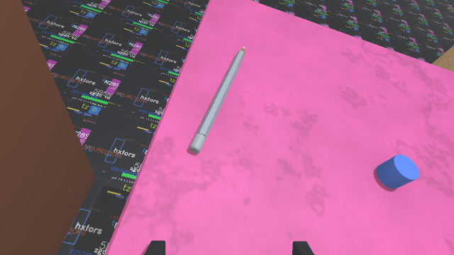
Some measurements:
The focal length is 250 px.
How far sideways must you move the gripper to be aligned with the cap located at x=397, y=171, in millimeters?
Around 140 mm to the right.
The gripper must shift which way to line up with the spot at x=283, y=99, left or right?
Should be right.
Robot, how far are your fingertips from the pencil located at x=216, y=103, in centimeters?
About 11.3 cm.
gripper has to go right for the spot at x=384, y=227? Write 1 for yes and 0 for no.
1
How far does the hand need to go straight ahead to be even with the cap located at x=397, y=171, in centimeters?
6.2 cm.
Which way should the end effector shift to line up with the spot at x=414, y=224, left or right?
Confirmed: right.
